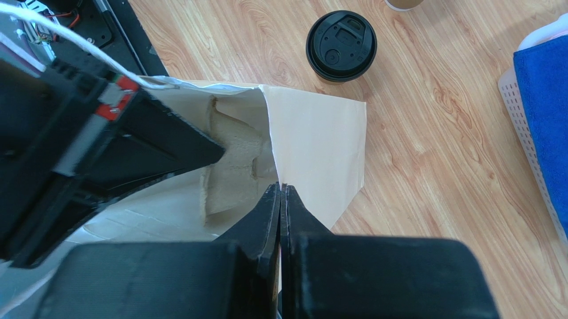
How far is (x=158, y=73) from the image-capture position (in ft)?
1.58

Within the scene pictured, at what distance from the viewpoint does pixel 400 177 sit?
1.478 feet

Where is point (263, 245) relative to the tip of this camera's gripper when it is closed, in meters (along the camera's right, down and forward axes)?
(-0.004, 0.005, -0.076)

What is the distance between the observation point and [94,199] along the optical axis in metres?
0.14

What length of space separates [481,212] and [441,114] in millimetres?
164

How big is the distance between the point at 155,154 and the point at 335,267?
0.16 meters

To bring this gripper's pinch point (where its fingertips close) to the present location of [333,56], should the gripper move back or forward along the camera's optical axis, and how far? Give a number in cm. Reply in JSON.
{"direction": "forward", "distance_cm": 20.5}

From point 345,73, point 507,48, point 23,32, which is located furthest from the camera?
point 23,32

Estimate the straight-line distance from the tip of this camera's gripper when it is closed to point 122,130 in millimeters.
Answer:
86

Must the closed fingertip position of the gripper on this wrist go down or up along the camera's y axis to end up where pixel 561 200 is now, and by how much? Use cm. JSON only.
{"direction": "down", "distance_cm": 3.2}

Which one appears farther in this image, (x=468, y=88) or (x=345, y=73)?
(x=468, y=88)

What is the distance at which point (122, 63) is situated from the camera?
0.48 m

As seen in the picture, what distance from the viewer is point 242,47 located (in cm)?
46.4

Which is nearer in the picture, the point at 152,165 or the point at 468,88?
the point at 152,165

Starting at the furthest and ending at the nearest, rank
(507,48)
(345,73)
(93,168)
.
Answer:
(507,48), (345,73), (93,168)

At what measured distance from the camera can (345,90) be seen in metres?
0.45

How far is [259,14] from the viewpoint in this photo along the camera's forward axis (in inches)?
18.12

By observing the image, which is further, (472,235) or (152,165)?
(472,235)

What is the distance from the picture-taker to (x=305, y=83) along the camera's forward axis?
1.502 feet

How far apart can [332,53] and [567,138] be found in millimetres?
282

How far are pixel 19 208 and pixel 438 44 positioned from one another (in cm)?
51.7

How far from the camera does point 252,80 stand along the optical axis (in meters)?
0.47

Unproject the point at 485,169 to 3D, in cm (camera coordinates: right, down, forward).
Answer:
(31.8, 1.8, 43.9)

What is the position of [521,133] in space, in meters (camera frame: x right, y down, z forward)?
(0.349, -0.037, 0.409)

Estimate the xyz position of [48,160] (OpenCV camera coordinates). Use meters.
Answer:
(-0.094, 0.001, 0.115)

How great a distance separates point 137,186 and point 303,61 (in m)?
0.36

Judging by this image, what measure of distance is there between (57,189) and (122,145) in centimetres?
3.5
